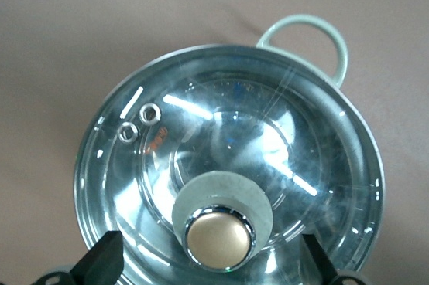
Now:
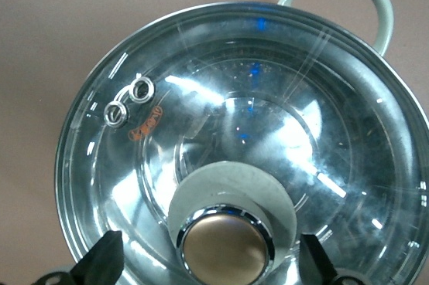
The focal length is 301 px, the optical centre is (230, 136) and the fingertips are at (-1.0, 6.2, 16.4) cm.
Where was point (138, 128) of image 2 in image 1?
[147, 144]
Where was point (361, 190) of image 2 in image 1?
[328, 189]
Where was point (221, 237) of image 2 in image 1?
[216, 230]
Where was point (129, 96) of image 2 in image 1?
[140, 119]
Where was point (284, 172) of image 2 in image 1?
[264, 177]
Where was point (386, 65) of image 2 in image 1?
[341, 96]
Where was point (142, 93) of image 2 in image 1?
[150, 117]
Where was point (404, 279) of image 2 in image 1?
[360, 257]
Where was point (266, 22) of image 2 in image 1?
[249, 58]
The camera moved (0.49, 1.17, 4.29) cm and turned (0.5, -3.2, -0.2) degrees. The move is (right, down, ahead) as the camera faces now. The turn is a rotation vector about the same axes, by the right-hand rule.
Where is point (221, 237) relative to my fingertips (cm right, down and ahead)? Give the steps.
Same point in image 1: (216, 230)
Lens distortion: small
Without the rotation = (216, 230) rotated by (-0.5, 3.2, 0.2) degrees = (232, 233)
Shift in x = 232 - 221 = 11 px
Pixels from centre = 232 - 230 = 2 px
Depth = (focal length × move right - pixels from centre × move ahead) / shift = (301 × 0.49 - 2 × 4.29) / 11 = (147.49 - 8.58) / 11 = 138.91 / 11 = 12.6 cm
Right of the camera = (x - centre x) × depth / focal length = (221 - 230) × 12.6 / 301 = -0.4 cm
Down from the camera = (y - centre y) × depth / focal length = (237 - 136) × 12.6 / 301 = 4.2 cm
From the fingertips = (right, down, depth) - fingertips = (-0.4, 4.2, 12.6) - (-1.0, 6.2, 16.4) = (0.6, -2.0, -3.8) cm
Between the fingers? no
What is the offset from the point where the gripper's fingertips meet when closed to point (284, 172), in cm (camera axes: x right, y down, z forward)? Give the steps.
Same point in image 1: (264, 177)
Lens distortion: small
Without the rotation = (264, 177) rotated by (-0.5, 3.2, 0.2) degrees = (281, 180)
Shift in y = 180 - 172 = 8 px, too small to triangulate
Depth by eye ≈ 20.8 cm
Right of the camera = (x - centre x) × depth / focal length = (284 - 230) × 20.8 / 301 = 3.7 cm
Down from the camera = (y - centre y) × depth / focal length = (172 - 136) × 20.8 / 301 = 2.5 cm
From the fingertips = (right, down, depth) - fingertips = (3.7, 2.5, 20.8) - (-1.0, 6.2, 16.4) = (4.7, -3.7, 4.4) cm
Between the fingers? no
